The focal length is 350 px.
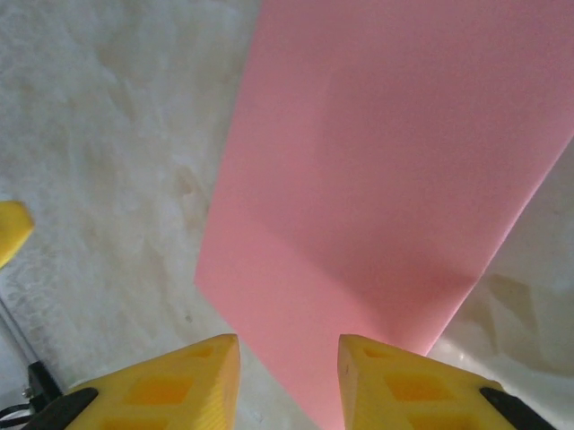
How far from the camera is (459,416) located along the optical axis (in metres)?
0.06

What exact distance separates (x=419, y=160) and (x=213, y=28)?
0.10 metres

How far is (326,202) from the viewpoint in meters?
0.12

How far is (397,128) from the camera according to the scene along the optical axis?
9.9cm

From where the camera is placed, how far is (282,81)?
4.76 inches

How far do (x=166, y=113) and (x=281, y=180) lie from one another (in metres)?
0.07

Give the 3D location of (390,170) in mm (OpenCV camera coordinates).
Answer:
(30, -14, 102)

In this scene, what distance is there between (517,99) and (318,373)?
0.11m

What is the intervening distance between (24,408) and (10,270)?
0.15m

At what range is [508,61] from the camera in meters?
0.08

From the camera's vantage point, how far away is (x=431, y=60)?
91 mm

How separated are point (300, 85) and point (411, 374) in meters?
0.09

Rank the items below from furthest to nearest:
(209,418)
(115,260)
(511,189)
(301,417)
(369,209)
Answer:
(115,260), (301,417), (369,209), (511,189), (209,418)

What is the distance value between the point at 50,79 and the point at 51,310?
0.669 ft

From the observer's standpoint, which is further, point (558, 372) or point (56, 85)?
point (56, 85)

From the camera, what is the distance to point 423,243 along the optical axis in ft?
0.33

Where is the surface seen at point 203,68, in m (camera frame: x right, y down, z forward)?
(-0.034, -0.062, 0.144)

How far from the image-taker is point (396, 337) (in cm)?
11.0

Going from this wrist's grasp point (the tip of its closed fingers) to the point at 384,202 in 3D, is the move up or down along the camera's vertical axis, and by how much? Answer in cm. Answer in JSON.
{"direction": "up", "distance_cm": 4.0}

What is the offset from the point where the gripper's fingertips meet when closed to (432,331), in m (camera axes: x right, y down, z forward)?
(0.042, -0.002, 0.009)

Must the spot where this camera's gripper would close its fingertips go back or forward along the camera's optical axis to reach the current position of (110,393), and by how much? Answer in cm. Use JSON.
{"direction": "back", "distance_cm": 3.1}

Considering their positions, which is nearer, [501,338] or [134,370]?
[134,370]

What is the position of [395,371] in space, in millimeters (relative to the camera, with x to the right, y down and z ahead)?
(22, 30, 70)

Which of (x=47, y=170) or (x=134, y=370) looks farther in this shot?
(x=47, y=170)

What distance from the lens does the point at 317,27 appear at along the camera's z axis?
4.30 inches

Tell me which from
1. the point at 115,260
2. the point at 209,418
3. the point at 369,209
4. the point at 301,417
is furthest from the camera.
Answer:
the point at 115,260

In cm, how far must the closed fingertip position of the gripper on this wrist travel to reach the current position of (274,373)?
6.1
